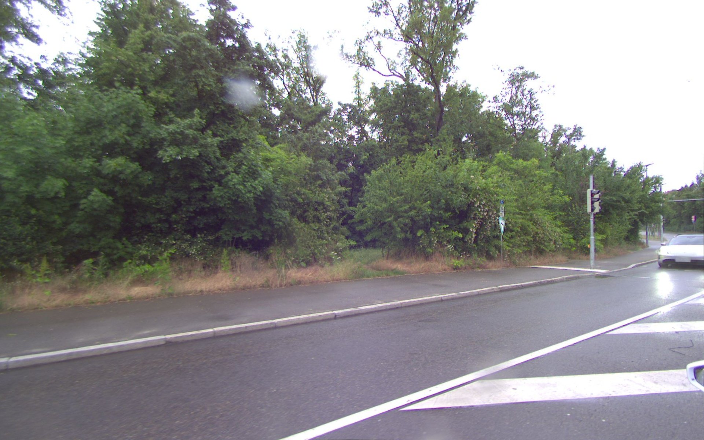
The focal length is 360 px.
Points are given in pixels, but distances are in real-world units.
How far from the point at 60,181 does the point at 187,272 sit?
3976 mm

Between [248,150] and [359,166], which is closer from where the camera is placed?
[248,150]

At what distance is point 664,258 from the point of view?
15.6 m

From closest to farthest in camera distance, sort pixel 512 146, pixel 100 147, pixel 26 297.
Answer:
pixel 26 297, pixel 100 147, pixel 512 146

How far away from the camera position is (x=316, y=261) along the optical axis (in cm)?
1275

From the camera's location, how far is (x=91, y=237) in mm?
9954

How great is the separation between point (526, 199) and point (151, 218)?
16.0 m

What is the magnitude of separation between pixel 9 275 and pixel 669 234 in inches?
978

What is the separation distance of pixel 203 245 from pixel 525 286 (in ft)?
32.5

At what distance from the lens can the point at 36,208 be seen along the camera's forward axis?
8.83 metres

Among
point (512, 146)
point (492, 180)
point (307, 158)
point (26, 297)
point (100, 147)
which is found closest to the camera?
point (26, 297)

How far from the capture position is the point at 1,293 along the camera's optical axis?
7724 millimetres

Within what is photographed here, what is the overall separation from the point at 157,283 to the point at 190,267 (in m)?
1.68

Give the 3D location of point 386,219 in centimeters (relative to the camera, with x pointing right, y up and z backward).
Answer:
(125, 12, -1428)

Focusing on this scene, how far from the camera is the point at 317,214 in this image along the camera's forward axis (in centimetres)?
1321

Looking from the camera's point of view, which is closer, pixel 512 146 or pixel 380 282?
pixel 380 282

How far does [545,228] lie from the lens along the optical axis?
18360 millimetres

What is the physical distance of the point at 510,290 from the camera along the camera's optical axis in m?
9.25

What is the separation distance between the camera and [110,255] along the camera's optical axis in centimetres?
1036

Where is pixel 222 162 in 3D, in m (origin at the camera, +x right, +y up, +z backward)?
(-4.01, 1.76, -10.98)

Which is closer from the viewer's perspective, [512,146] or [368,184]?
[368,184]

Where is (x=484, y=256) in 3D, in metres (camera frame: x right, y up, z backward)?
(5.77, -1.47, -16.09)

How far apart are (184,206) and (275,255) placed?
316cm
